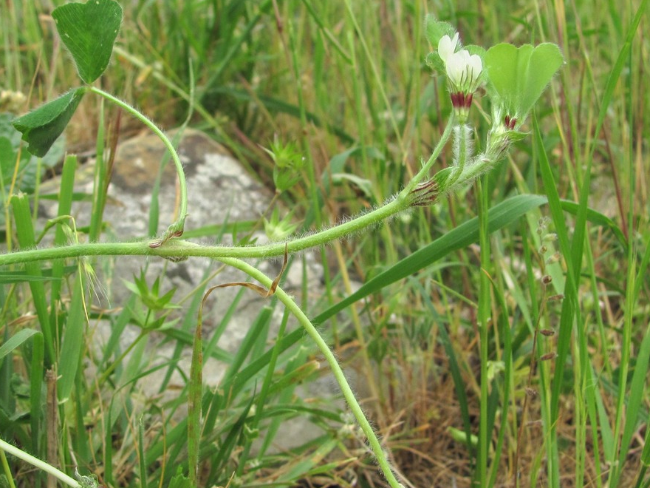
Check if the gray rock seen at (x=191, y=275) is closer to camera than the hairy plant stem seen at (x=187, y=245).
nope
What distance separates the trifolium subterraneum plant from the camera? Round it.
16 centimetres
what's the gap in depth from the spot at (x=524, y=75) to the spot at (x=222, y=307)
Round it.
11 centimetres
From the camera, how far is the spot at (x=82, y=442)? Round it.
20 centimetres
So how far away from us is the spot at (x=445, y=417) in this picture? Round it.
25 centimetres
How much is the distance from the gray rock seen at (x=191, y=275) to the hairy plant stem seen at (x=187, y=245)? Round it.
12 centimetres
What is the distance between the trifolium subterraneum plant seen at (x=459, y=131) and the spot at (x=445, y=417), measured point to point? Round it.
11 centimetres
